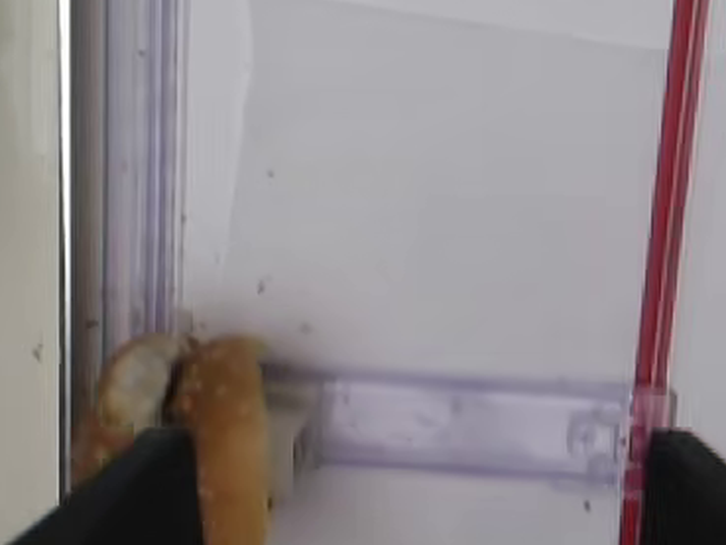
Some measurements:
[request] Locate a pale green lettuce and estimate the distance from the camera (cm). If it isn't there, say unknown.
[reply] unknown
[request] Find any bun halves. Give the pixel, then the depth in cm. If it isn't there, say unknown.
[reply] (x=223, y=469), 24.2 cm
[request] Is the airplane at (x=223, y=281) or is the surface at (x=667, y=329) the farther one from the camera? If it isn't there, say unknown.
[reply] unknown
